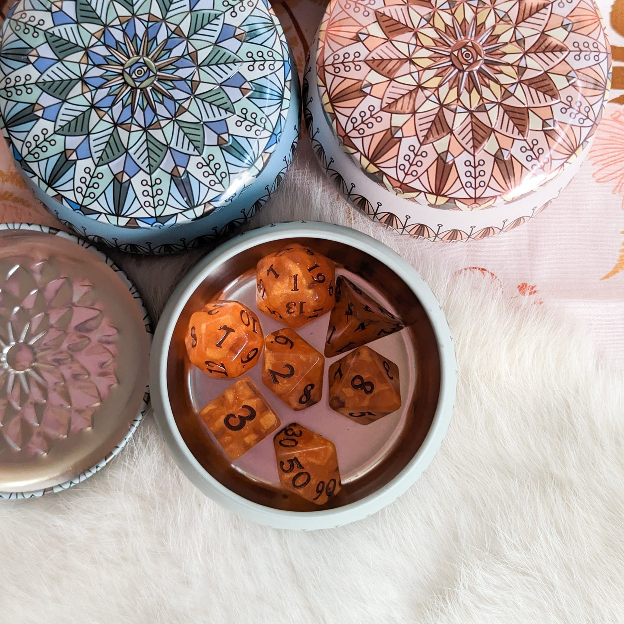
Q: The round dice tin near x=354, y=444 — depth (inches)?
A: It's 9in away.
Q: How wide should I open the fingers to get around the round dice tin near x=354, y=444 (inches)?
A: I'd estimate 3in.
